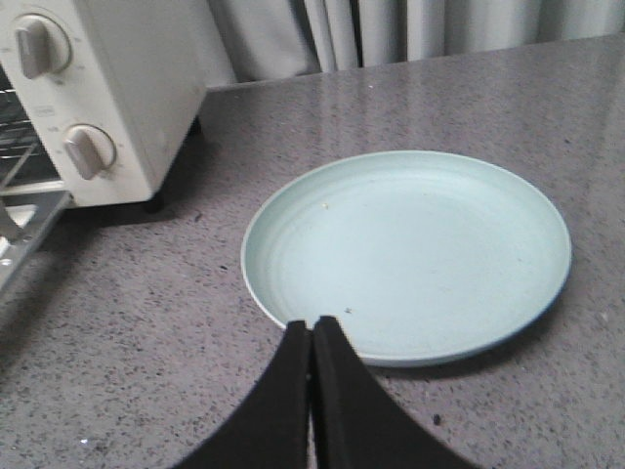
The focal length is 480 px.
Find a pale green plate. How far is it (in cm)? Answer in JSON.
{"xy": [435, 253], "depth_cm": 31.4}
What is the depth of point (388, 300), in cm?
28.7
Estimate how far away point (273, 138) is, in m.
0.490
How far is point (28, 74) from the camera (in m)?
0.295
